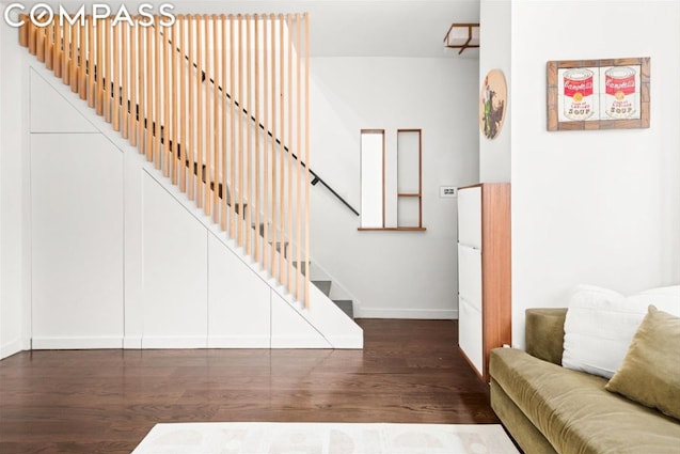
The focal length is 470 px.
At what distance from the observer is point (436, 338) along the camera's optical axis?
4.23 metres

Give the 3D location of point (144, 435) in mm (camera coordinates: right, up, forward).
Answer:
(-982, -1046, 2353)

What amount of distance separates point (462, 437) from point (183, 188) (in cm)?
283

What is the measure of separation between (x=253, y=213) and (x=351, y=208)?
1.05 meters

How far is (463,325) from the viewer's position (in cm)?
316

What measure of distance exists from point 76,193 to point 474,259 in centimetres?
322

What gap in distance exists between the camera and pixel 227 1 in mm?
3763

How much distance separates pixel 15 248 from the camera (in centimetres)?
382

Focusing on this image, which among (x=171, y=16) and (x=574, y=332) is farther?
(x=171, y=16)

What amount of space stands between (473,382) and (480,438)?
2.59 feet

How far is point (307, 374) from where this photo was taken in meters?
3.25

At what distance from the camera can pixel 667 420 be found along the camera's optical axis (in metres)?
1.68

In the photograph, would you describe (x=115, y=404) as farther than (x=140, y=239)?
No

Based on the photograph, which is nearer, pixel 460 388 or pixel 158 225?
pixel 460 388

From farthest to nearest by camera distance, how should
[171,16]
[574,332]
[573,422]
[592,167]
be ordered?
[171,16], [592,167], [574,332], [573,422]

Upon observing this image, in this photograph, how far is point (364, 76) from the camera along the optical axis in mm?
5008

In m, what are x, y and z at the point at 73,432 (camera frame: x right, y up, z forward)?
(-1.36, -1.04, 2.39)

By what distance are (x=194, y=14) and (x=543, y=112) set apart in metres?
2.89

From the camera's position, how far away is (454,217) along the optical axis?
5.02 m

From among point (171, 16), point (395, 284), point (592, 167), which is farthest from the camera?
point (395, 284)

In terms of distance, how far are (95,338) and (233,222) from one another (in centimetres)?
149

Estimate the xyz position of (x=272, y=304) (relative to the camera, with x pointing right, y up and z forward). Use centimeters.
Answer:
(-56, -65, 390)

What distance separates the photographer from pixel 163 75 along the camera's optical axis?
3861 mm
